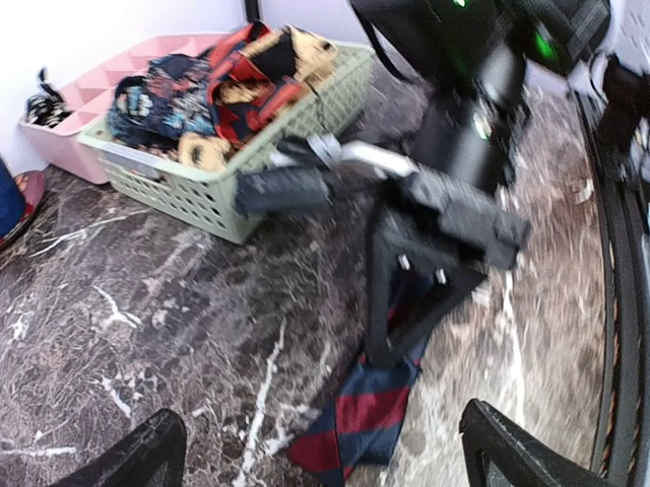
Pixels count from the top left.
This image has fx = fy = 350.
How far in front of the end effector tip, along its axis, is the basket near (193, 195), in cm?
18.7 cm more.
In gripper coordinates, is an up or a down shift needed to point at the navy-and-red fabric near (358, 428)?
In the tool frame, pointing straight at the navy-and-red fabric near (358, 428) requires the gripper to move down.
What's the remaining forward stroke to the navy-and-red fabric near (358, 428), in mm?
The navy-and-red fabric near (358, 428) is 53 mm ahead.
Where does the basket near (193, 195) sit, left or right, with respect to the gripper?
Left.
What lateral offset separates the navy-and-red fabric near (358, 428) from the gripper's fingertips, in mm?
20 mm to the right to line up with the navy-and-red fabric near (358, 428).
